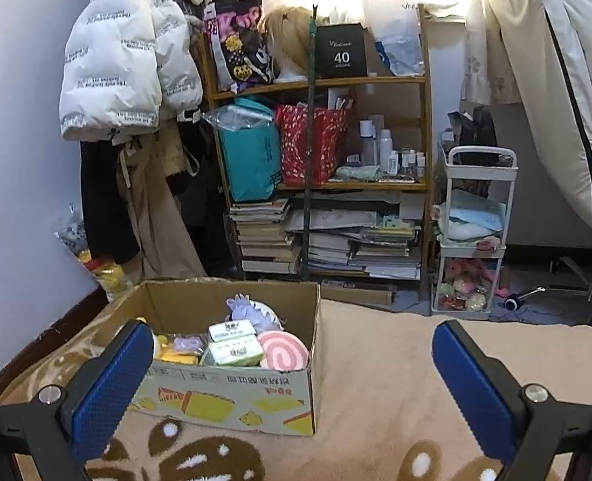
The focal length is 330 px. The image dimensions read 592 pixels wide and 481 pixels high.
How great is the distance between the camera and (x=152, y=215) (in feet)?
3.65

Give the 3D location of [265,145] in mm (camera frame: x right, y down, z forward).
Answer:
(-94, -292, 991)

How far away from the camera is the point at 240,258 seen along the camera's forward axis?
1.24 metres

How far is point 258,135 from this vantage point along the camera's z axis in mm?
964

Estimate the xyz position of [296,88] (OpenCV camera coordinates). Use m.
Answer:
(0.001, -0.466, 0.946)

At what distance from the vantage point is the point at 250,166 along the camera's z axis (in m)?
1.02

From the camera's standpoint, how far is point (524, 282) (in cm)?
107.3

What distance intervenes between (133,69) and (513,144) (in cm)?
128.7

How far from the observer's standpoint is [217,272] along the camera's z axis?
135.9 centimetres

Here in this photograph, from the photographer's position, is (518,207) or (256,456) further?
(518,207)

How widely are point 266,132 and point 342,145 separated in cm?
25.9

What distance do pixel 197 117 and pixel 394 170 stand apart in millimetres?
657

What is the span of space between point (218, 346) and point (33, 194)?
44.27 inches

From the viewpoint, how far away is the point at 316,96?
928 millimetres

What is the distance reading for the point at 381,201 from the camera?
109.7 cm

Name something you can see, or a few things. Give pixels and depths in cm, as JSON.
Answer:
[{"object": "blanket", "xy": [376, 435], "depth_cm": 30.8}, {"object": "box", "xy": [236, 387], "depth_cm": 28.4}]

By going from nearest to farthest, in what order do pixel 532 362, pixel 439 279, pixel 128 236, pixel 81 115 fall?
pixel 532 362, pixel 81 115, pixel 439 279, pixel 128 236

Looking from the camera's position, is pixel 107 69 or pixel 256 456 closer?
pixel 256 456
